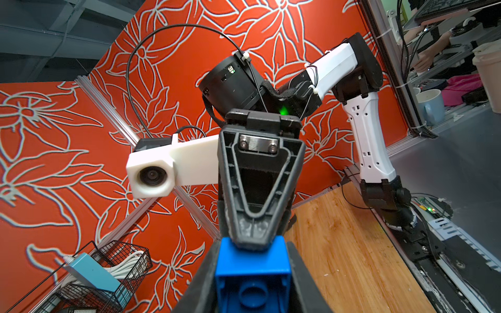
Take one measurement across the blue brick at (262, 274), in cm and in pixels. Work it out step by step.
Real span ≈ 2.9 cm
Edge pixels: (215, 274), (291, 274)
Span in the image = 291 − 215 = 76 px
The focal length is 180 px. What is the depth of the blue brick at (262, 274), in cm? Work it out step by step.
Depth = focal length × real span ÷ span in the image = 180 × 2.9 ÷ 76 = 6.9 cm
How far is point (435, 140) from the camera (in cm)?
58.0
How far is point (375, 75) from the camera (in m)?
0.377
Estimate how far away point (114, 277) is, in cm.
43.2
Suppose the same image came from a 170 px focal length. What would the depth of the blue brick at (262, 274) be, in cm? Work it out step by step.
Depth = focal length × real span ÷ span in the image = 170 × 2.9 ÷ 76 = 6.5 cm
